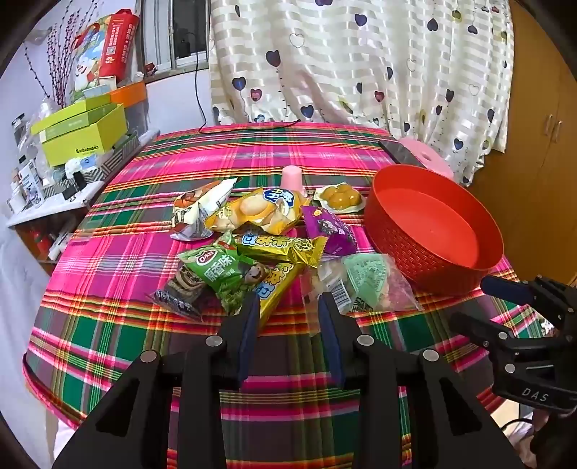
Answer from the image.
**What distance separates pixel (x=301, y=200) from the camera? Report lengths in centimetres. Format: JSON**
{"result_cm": 25.7}

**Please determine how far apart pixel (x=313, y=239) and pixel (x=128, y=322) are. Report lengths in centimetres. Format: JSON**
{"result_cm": 21.0}

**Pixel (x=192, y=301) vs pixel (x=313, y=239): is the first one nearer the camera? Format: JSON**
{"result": true}

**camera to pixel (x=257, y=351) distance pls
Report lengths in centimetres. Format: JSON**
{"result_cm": 17.1}

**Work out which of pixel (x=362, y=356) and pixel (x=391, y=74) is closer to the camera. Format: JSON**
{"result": "pixel (x=362, y=356)"}

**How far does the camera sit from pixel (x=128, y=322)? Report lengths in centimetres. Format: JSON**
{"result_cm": 17.6}

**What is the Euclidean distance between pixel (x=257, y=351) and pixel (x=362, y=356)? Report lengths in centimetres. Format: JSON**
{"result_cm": 12.5}

